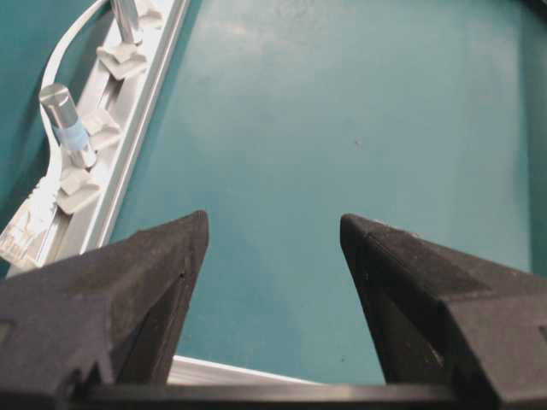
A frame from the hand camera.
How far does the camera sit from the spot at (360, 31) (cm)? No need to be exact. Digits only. 35
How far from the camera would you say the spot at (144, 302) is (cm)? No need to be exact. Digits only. 10
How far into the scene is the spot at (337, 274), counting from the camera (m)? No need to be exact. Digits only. 0.28
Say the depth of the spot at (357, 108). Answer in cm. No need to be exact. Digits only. 33
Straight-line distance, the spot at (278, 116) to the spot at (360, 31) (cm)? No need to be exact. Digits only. 9
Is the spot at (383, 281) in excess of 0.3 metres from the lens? No.
